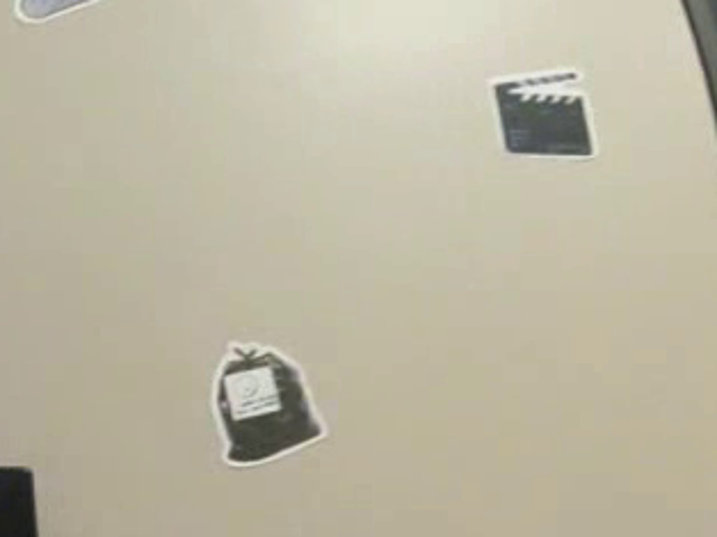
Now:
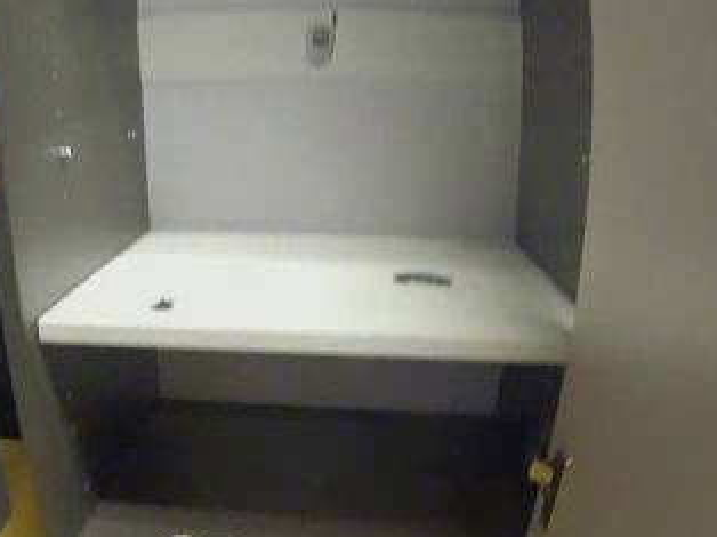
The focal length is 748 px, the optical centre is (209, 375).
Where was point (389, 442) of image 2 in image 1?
out of view
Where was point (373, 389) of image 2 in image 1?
out of view
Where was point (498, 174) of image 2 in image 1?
out of view
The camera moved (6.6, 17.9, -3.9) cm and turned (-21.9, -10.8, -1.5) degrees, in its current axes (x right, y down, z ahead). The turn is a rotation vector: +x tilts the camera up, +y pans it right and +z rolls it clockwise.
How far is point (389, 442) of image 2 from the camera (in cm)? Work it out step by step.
Match in image 1: out of view, so can't triangulate
Depth by eye: about 66.0 cm
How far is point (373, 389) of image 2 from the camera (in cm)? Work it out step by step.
Match in image 1: out of view, so can't triangulate
Depth by eye: about 71.8 cm
